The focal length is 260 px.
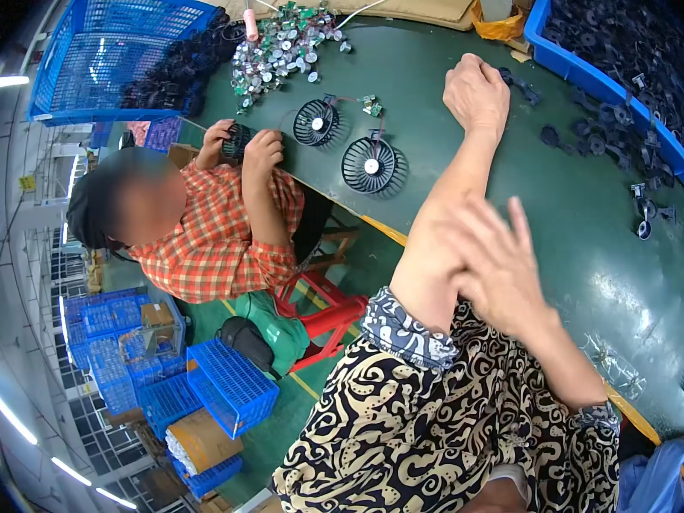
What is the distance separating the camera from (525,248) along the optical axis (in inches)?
8.99

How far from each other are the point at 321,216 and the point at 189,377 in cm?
177.4

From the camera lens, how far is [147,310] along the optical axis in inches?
82.38

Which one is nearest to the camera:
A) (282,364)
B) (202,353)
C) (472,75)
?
(472,75)

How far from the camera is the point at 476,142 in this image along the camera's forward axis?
0.26m

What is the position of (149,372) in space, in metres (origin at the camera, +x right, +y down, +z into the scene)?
(-2.089, 1.208, 2.049)

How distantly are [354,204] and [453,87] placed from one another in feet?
0.80

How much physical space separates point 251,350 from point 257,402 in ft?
2.81

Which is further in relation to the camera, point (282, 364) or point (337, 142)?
point (282, 364)

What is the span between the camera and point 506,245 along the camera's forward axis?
22.4cm

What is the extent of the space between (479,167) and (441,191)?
2.22 inches

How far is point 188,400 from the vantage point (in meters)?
2.10

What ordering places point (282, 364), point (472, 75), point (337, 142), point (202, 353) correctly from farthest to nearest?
point (202, 353)
point (282, 364)
point (337, 142)
point (472, 75)

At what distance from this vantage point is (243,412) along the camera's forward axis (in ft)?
4.67

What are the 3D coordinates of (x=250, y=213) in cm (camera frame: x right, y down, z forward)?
(-19.3, -9.1, 52.9)

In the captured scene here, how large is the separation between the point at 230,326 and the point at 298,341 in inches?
11.28

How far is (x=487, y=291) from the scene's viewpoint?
23.3 cm

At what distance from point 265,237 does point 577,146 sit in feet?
1.92

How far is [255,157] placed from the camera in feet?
1.49

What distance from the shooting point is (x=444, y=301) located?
0.23 metres

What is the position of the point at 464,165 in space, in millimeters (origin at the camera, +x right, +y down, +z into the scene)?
(133, -102, 256)
